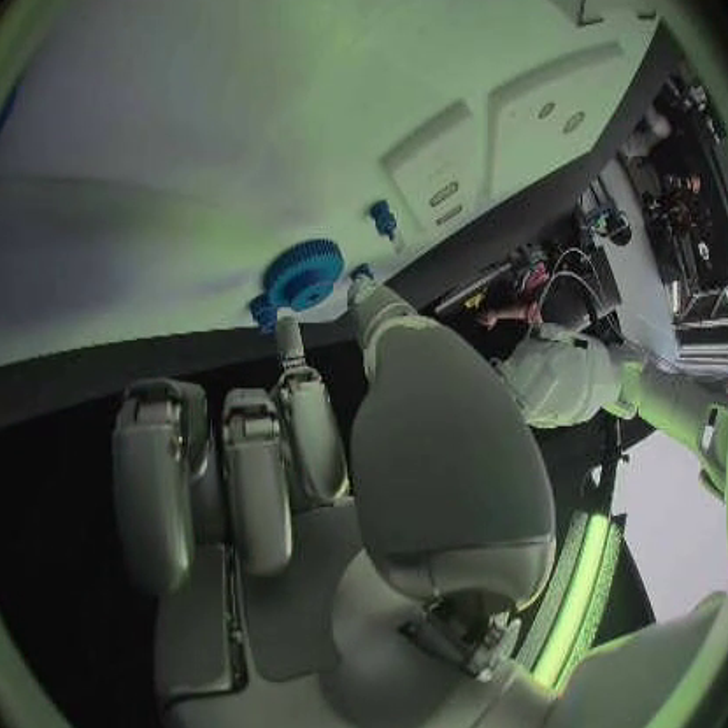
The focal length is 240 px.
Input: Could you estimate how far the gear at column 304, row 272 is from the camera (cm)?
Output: 15.1
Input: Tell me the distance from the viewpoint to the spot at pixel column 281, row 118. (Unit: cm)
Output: 6.2
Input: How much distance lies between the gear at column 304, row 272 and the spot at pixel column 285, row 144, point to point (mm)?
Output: 81
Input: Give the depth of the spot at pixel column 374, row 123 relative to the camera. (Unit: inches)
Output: 3.2
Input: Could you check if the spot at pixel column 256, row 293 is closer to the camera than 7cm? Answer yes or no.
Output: No
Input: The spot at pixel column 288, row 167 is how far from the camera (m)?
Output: 0.084
